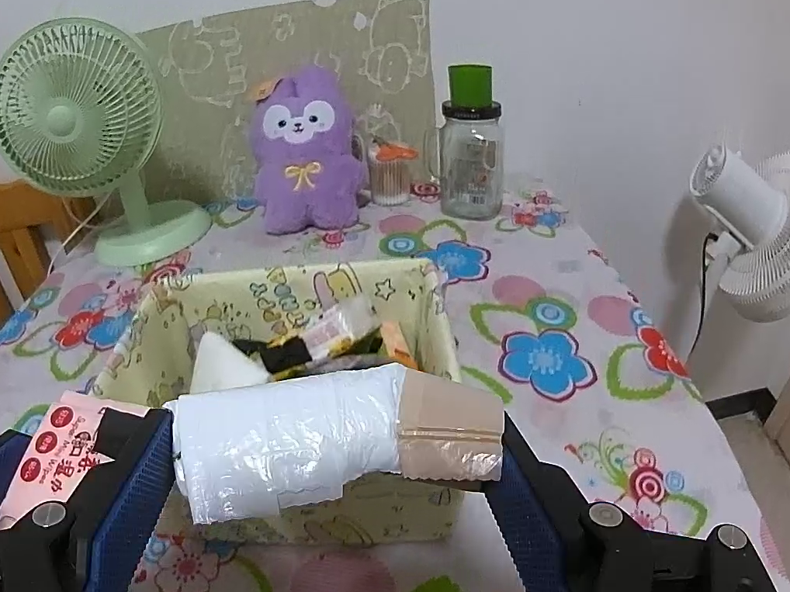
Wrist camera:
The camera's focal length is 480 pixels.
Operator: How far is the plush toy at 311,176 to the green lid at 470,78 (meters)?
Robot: 0.221 m
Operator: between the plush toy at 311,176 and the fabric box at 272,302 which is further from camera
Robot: the plush toy
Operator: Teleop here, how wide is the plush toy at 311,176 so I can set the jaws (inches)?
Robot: 4.9 in
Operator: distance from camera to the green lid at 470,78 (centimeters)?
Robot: 48.4 cm
